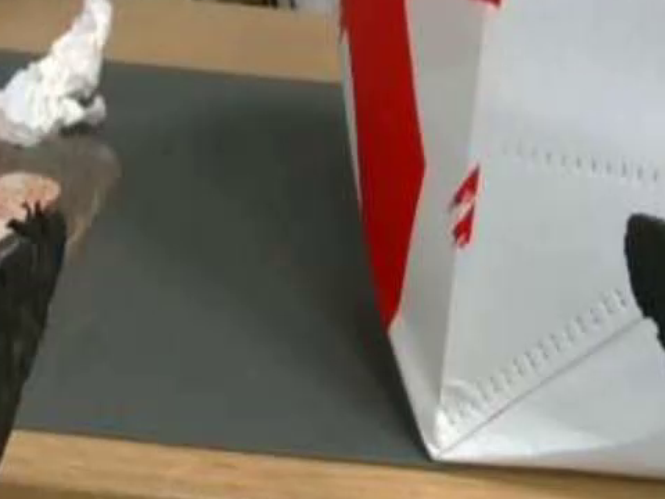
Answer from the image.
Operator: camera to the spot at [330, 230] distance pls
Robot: ~41 centimetres
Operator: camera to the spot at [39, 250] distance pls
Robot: ~11 centimetres
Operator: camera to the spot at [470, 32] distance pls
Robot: ~23 centimetres
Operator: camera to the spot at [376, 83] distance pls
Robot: ~27 centimetres
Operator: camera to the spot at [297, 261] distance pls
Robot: ~38 centimetres
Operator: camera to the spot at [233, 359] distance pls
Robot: ~31 centimetres
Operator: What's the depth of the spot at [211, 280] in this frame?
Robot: ~36 centimetres
